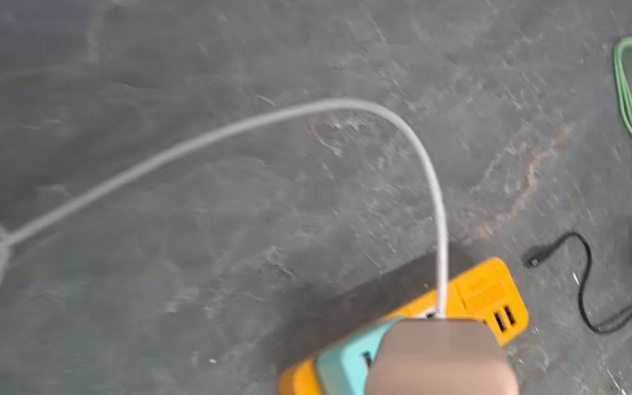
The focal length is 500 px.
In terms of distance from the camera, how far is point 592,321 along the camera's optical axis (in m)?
0.373

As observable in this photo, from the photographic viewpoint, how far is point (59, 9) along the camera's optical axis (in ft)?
1.077

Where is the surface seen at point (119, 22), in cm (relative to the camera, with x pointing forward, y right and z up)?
(33.7, -11.3, 10.1)

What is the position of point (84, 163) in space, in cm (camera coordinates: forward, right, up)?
(30.5, -11.6, 1.8)

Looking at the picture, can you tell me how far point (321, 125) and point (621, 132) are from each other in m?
0.328

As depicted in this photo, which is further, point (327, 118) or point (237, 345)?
point (327, 118)

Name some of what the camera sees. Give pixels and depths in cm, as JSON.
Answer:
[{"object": "pink plug", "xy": [440, 379], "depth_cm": 7.6}]

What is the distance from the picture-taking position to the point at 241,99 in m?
0.344

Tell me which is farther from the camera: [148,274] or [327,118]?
[327,118]

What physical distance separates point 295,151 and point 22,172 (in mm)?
140

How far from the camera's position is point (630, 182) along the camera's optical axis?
17.32 inches

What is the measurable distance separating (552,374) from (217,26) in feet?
1.083

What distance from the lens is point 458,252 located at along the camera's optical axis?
1.169 feet

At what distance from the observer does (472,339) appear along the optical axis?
8.2 cm

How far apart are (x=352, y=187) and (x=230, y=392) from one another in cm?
13.5

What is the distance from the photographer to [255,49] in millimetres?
359

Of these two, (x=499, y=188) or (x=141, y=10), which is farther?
(x=499, y=188)

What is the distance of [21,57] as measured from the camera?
31.4cm
